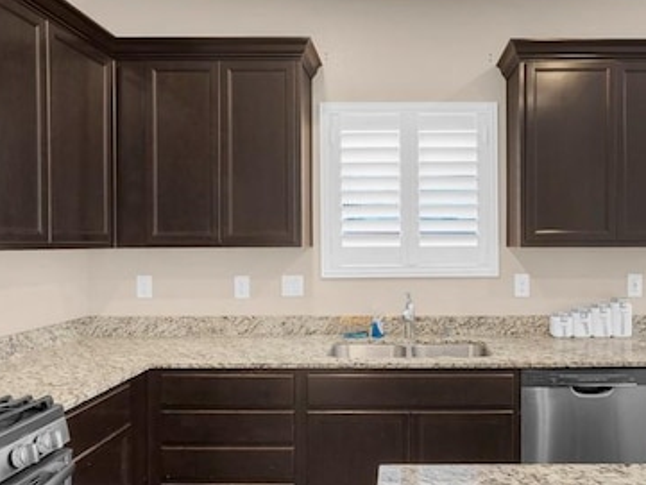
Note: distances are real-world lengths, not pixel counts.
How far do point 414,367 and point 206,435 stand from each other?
1.00 m

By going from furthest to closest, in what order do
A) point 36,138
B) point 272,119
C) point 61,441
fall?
point 272,119
point 36,138
point 61,441

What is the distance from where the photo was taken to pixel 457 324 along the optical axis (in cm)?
320

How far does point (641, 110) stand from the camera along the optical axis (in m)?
2.73

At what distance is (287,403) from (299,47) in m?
1.74

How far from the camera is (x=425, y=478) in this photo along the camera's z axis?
4.22 ft

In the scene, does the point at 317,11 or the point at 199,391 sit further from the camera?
the point at 317,11

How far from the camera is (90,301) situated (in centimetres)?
351

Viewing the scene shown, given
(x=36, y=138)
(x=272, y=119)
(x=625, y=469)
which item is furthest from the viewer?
(x=272, y=119)

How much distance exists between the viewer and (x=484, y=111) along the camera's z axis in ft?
10.6

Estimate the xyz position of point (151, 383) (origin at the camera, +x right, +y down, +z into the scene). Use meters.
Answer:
(-0.76, 0.64, 2.75)

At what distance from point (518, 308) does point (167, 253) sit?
2.03 meters

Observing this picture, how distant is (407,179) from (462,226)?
42 centimetres

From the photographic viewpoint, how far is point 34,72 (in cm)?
252

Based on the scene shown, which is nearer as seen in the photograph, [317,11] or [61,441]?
[61,441]

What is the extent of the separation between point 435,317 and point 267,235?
41.4 inches

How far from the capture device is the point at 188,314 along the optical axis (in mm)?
3433

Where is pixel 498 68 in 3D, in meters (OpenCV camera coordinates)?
(1.01, -1.00, 3.20)

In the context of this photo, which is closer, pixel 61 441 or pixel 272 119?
pixel 61 441

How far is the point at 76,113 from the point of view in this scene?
9.25 ft

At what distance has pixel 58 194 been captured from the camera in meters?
2.67

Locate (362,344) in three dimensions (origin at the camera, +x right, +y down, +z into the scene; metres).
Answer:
(0.22, 0.55, 3.11)

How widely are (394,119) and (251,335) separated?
4.85ft
